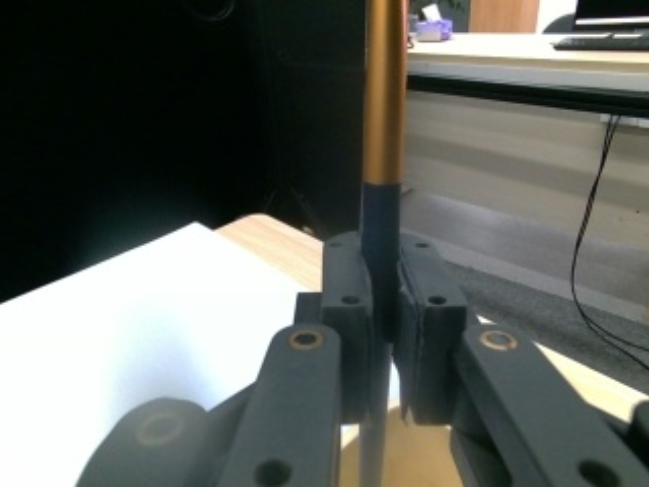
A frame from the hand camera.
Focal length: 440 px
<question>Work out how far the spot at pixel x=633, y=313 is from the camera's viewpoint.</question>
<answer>1.310 metres</answer>
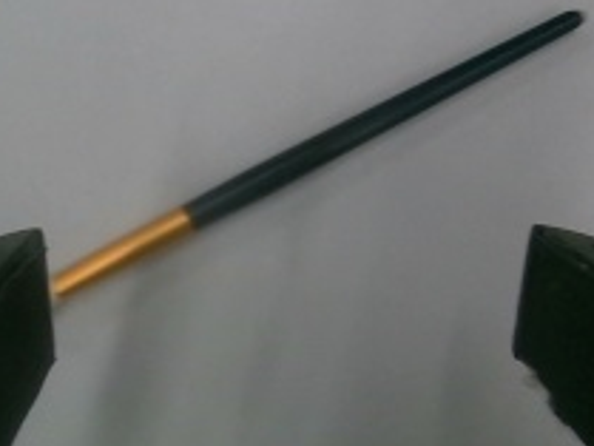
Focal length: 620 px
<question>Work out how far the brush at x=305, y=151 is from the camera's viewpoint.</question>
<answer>0.151 metres</answer>
